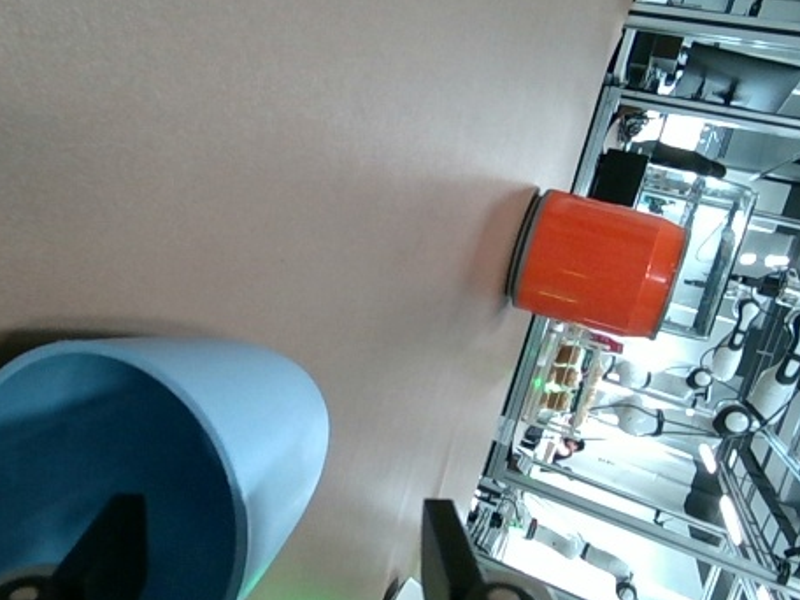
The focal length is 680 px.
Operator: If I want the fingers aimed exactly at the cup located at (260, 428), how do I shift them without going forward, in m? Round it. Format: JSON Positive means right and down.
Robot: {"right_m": -0.01, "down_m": -0.03}
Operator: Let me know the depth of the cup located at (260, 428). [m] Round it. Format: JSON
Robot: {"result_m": 0.16}
